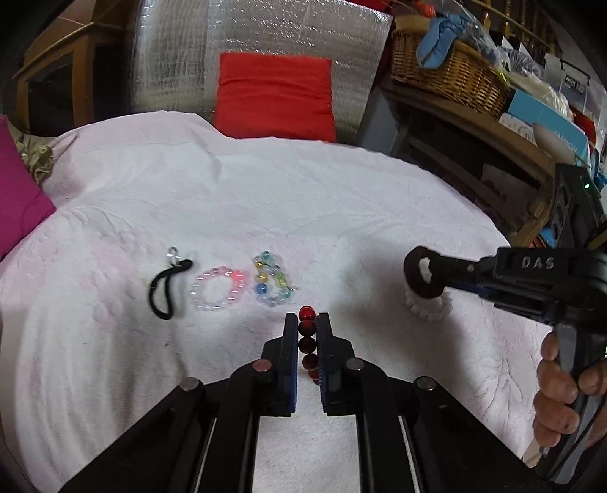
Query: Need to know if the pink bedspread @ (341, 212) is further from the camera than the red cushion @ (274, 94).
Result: No.
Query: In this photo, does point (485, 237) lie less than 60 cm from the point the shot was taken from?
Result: Yes.
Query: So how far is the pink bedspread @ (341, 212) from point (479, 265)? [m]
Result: 0.205 m.
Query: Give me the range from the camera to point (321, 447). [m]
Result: 0.119 m.
